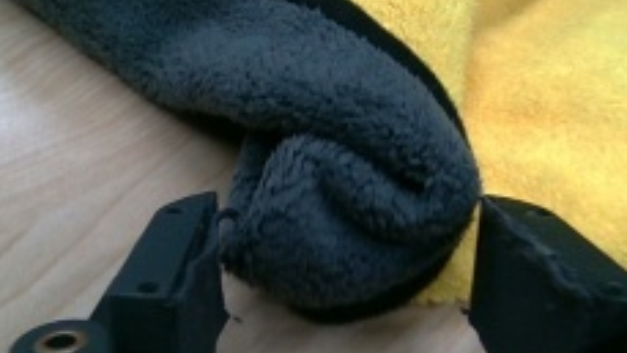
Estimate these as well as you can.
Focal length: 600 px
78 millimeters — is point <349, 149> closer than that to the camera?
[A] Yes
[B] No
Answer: B
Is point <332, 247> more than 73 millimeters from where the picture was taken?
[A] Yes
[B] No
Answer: A
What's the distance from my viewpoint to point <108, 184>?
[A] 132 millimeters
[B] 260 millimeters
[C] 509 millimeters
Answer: A
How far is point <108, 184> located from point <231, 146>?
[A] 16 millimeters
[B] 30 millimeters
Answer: B
